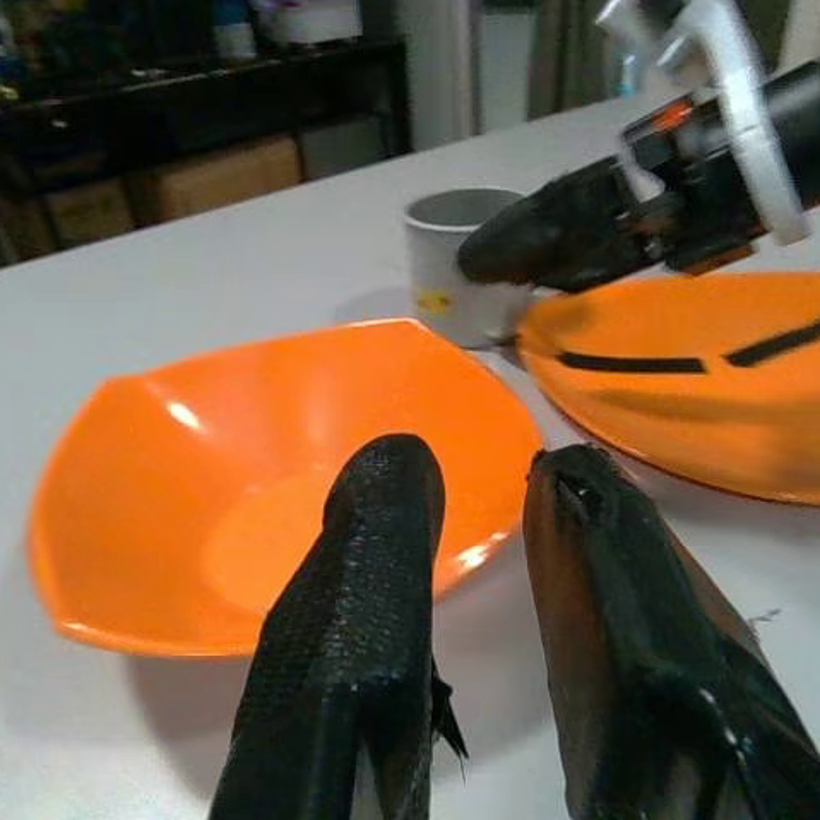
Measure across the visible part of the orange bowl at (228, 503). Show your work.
Real size ≈ 18.1 cm
Opposite edges: (29, 560), (531, 417)
Apparent size = √((531 − 29)² + (560 − 417)²) = 522 px
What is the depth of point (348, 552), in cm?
7.0
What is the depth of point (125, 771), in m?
0.223
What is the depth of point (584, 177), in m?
0.266
